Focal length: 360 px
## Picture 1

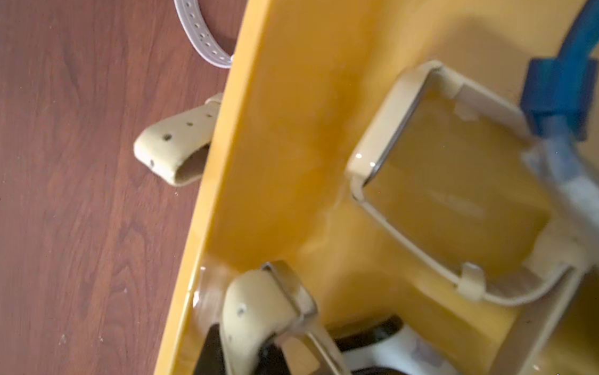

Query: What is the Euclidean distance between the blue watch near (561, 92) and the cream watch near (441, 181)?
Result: 4.6cm.
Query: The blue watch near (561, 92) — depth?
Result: 7.7cm.
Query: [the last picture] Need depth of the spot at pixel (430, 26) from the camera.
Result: 11.1cm.
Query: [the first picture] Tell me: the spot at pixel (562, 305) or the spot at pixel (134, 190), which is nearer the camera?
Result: The spot at pixel (562, 305).
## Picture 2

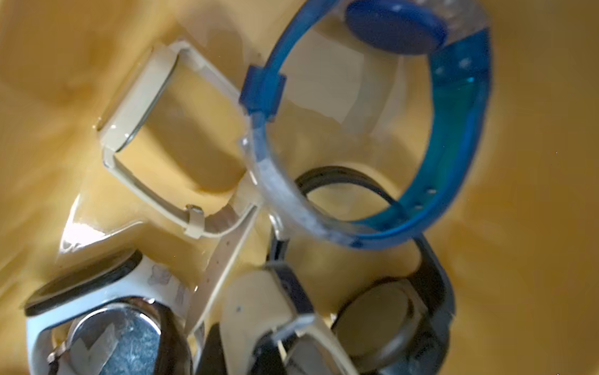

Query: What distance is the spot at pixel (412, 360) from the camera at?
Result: 13.1cm.
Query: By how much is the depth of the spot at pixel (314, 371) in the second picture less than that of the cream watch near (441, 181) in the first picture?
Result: 3.7cm.
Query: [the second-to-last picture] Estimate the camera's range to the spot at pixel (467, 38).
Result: 10.8cm.
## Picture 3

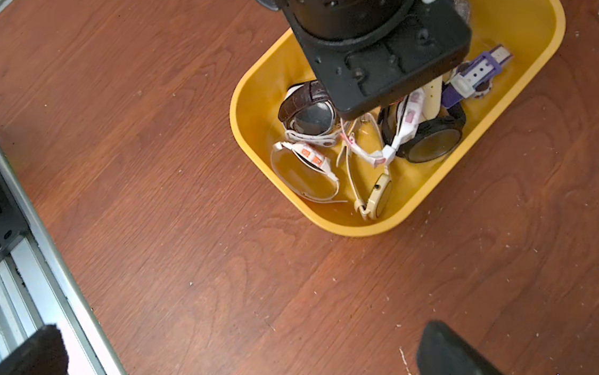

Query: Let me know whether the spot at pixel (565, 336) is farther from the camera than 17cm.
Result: Yes.
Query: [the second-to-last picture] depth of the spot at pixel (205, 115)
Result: 12.6cm.
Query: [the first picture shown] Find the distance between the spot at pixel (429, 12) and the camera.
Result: 10.9cm.
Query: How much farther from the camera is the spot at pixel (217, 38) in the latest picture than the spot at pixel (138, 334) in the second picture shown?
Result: 26.3cm.
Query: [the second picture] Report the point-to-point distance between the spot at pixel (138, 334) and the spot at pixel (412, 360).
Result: 9.4cm.
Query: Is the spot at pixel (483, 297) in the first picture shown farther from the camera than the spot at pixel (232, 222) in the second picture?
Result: No.
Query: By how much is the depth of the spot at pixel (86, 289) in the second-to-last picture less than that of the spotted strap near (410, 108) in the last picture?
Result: 16.4cm.
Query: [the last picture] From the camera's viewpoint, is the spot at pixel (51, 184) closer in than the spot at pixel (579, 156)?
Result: No.
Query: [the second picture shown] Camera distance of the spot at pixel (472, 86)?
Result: 10.5cm.
